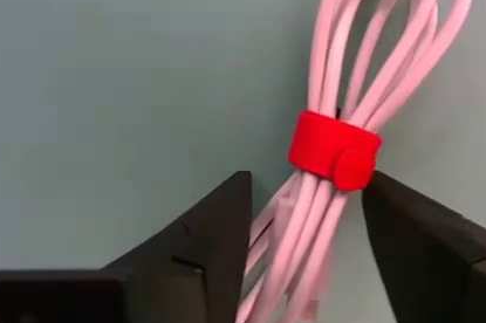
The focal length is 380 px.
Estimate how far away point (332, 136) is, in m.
0.08
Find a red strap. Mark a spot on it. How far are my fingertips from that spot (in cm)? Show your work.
Where the fingertips would meet: pixel (317, 192), depth ~ 10.9 cm
Red strap: pixel (335, 150), depth ~ 8.3 cm
Forward = object depth - fingertip depth = 8.3 - 10.9 = -2.6 cm
Right of the fingertips ~ 0.2 cm
Down from the fingertips ~ -1.3 cm
Distance = sqrt(forward**2 + right**2 + down**2) = sqrt((-2.6)**2 + 0.2**2 + (-1.3)**2) = 2.9 cm
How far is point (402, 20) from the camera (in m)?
0.10
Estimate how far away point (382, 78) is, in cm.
8.4
